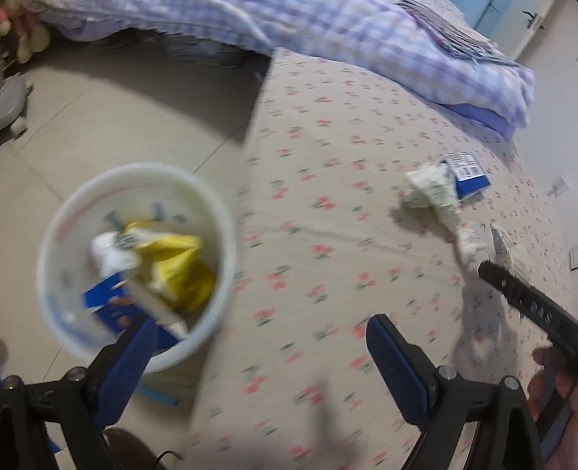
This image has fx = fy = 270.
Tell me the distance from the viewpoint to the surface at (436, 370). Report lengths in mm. Close to 70 millimeters.
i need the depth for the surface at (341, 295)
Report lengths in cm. About 20.0 centimeters from the camera.
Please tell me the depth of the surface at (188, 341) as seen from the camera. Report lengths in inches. Depth: 6.5 inches.
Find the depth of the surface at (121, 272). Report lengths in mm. The camera is 208 millimeters from the surface at (121, 272).
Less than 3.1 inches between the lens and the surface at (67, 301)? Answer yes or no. no
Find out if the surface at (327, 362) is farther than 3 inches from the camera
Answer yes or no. yes
